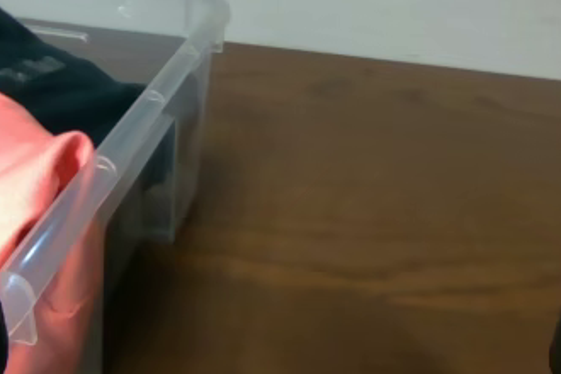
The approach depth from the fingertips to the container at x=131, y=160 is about 4.5 in.
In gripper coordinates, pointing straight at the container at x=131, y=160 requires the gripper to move down.
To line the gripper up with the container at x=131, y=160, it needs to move 2.2 in left.
